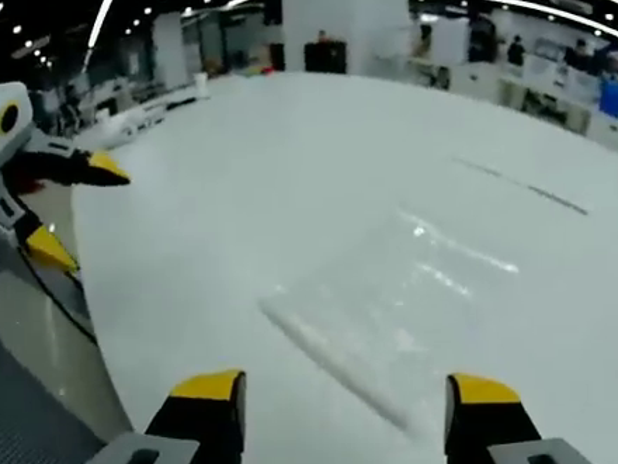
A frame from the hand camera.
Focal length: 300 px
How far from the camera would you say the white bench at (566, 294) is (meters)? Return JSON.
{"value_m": 0.219}
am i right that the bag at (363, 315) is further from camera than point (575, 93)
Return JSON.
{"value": false}
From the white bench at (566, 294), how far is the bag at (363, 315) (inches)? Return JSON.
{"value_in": 8.8}
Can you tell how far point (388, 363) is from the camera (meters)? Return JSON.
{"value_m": 0.204}
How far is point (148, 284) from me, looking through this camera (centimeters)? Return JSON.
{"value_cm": 28.6}
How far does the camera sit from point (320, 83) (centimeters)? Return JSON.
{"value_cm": 108.2}
